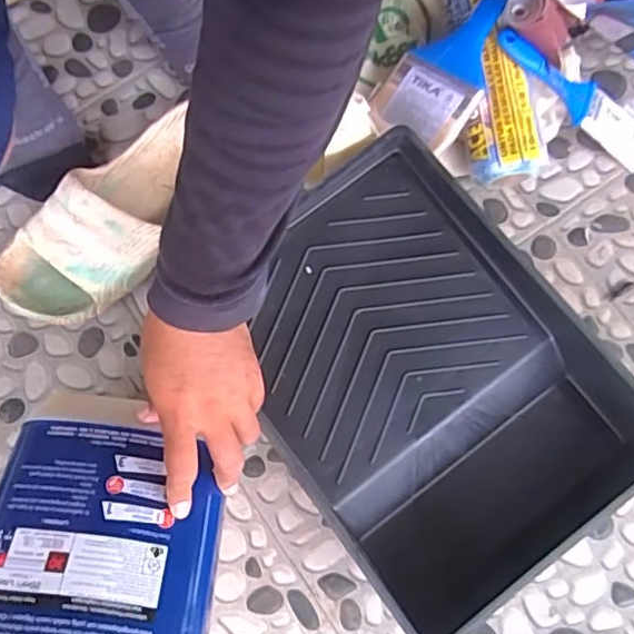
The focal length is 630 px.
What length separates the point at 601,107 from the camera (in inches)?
25.63

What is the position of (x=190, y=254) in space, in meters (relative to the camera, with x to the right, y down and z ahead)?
(-0.082, -0.041, 0.401)

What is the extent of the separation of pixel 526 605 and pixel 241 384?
1.125 ft

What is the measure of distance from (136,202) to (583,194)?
0.46 m

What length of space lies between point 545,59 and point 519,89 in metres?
0.04

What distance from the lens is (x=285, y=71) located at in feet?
1.08

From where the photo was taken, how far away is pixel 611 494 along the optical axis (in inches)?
23.32

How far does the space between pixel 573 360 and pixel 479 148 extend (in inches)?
8.59

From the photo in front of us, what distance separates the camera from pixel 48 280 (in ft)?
1.99

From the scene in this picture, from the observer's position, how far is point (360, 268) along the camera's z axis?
61.2 centimetres

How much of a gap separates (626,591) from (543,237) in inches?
13.08

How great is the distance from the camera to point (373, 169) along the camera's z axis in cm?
61.7

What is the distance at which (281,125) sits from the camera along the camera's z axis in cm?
34.8

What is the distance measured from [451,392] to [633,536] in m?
0.21

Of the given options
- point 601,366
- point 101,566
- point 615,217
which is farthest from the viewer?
point 615,217

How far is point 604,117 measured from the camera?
2.147ft

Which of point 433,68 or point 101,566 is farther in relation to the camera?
point 433,68

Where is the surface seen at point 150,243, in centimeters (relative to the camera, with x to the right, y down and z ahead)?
(-15.8, -7.0, 58.4)

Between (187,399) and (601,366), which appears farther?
(601,366)

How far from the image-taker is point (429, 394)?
0.59m

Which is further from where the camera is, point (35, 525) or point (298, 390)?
point (298, 390)

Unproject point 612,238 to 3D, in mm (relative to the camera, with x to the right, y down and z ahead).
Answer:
(292, -79, 657)

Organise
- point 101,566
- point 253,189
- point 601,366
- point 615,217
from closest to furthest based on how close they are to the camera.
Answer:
point 253,189, point 101,566, point 601,366, point 615,217
